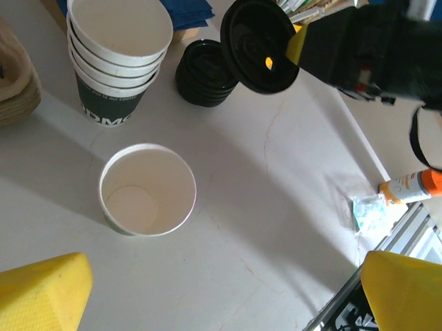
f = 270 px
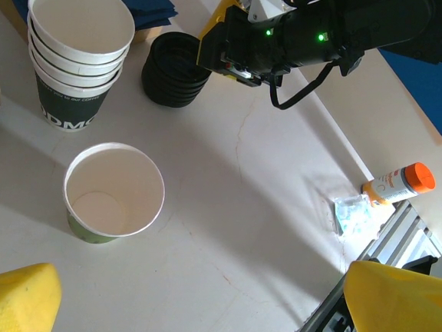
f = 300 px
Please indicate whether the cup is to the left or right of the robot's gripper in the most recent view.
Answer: left
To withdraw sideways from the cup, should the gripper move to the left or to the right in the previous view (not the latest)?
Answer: right
